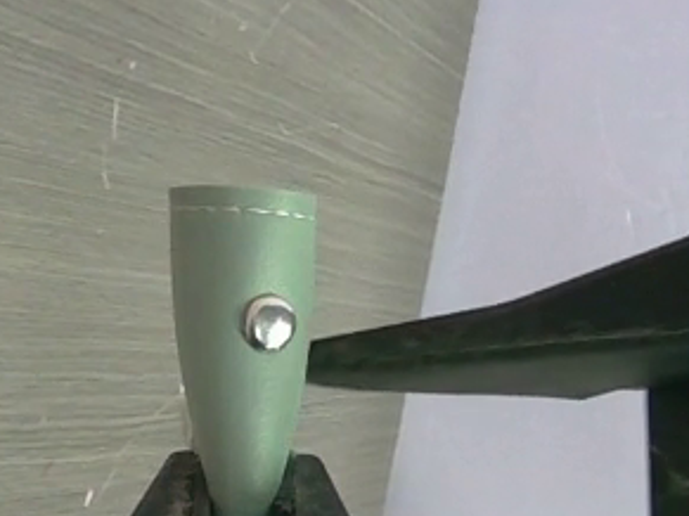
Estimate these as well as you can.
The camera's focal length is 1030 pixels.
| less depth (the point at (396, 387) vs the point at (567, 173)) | the point at (396, 387) |
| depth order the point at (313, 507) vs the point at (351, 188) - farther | the point at (351, 188) |
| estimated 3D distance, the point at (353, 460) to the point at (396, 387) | 533 millimetres |
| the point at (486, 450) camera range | 770 millimetres |
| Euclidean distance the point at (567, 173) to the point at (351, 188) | 196 millimetres |
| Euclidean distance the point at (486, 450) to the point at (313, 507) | 673 millimetres |
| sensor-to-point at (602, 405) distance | 738 millimetres |
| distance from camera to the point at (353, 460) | 708 millimetres |
